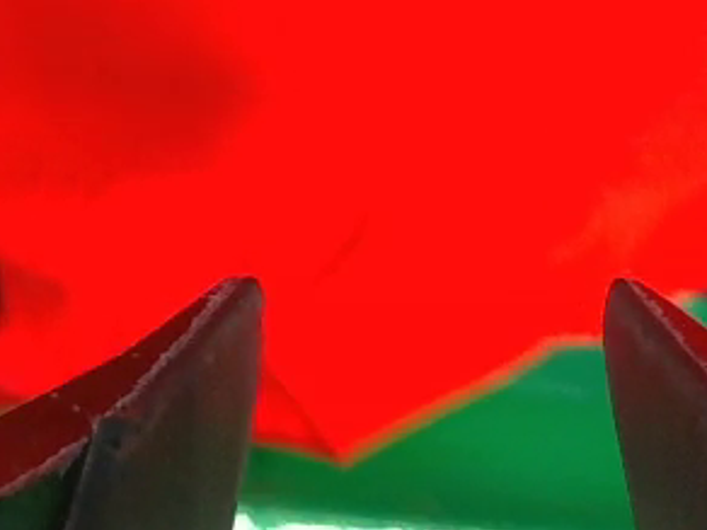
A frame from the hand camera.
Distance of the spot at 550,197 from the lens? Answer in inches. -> 7.3in
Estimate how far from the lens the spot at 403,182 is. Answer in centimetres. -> 18.4cm
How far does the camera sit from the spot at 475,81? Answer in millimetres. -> 175mm
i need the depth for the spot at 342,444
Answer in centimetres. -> 21.3cm
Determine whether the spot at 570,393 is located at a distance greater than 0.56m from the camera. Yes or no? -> No
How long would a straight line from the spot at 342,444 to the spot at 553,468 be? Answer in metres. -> 0.061m
